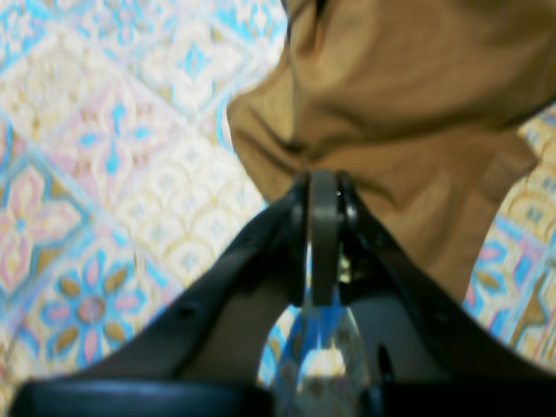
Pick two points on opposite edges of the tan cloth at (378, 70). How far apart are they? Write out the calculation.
Actual span ~ 20.7 cm
Endpoints: (289, 22), (533, 154)
Span in the image = sqrt((533 - 289)**2 + (154 - 22)**2) = 277 px
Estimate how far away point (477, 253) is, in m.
0.22
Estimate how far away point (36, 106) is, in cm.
26.2
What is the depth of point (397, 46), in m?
0.21
